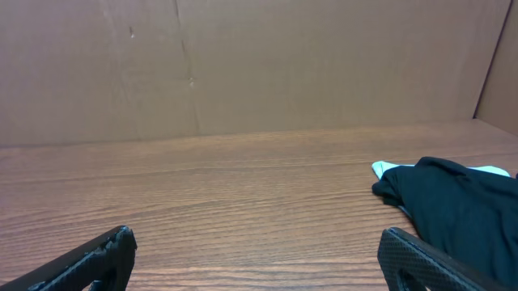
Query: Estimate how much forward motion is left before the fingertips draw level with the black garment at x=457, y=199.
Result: 196mm
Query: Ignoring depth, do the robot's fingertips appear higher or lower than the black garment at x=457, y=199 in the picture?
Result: lower
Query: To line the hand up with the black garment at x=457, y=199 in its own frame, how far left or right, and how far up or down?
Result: right by 249mm; down by 125mm
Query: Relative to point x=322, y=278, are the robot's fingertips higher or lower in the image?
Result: higher
